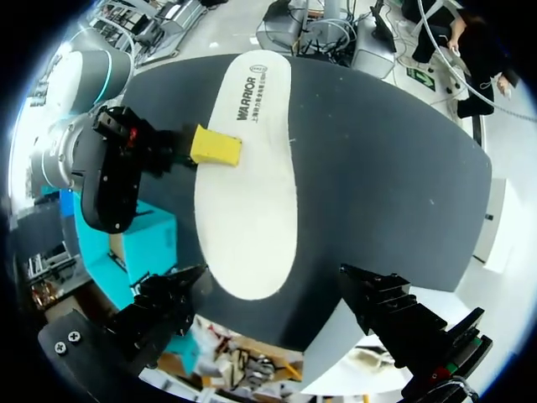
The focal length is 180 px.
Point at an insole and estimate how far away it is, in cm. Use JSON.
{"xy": [245, 201], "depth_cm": 13.9}
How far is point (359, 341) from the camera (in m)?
0.181
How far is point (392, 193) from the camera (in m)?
0.272
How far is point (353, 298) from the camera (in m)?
0.081
